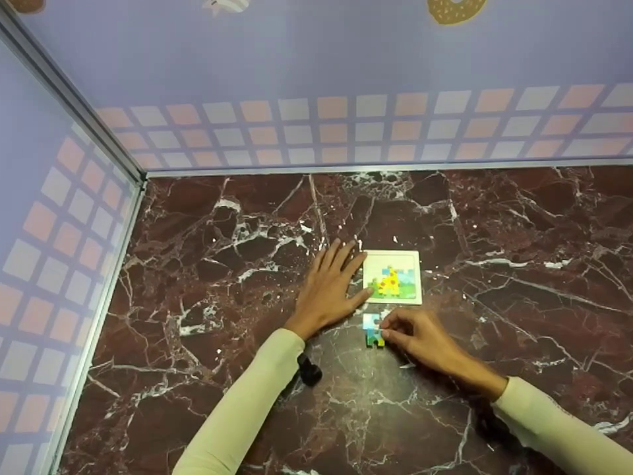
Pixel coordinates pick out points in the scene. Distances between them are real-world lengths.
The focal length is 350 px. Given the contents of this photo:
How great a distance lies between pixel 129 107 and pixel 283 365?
0.598 metres

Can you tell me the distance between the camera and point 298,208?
0.775 m

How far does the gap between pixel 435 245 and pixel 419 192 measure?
0.132 metres

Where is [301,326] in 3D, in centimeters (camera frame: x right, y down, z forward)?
(-2.6, 15.5, 59.8)

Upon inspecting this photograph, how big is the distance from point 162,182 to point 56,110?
24.8 cm

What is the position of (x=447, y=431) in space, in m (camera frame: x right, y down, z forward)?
(0.210, 0.312, 0.554)

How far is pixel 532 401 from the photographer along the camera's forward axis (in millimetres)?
464

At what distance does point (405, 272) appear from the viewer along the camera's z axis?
2.228 ft

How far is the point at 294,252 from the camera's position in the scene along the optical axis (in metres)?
0.726

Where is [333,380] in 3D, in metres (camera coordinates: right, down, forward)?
(0.029, 0.251, 0.601)

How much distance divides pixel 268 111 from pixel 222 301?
39.9 centimetres

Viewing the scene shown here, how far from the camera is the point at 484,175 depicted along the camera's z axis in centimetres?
78.0

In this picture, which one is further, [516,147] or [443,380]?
[516,147]

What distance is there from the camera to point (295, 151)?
0.816 metres

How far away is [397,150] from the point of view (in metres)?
0.805

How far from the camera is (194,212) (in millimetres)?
794

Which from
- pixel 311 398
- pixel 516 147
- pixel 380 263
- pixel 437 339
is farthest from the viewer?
pixel 516 147

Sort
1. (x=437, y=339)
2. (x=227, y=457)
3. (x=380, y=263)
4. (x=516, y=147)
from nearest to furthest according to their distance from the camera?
(x=227, y=457) → (x=437, y=339) → (x=380, y=263) → (x=516, y=147)

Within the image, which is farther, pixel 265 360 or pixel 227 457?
pixel 265 360

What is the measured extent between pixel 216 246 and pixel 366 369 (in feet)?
1.307

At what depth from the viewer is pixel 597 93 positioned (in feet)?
2.160

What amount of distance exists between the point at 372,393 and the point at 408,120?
21.12 inches

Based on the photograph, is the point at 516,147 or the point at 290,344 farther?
the point at 516,147
